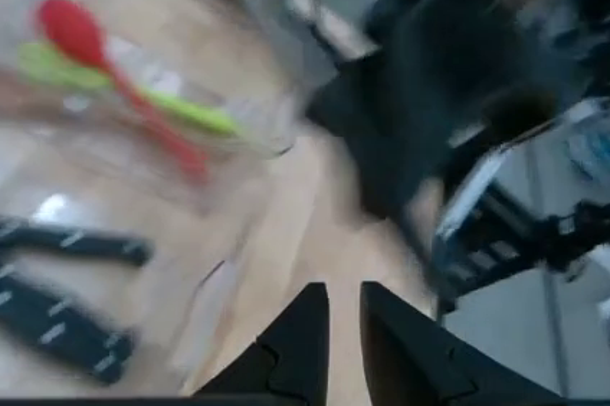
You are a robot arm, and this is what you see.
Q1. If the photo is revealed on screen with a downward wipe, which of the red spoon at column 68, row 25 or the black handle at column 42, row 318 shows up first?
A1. the red spoon

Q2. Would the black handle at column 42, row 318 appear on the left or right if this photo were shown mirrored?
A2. right

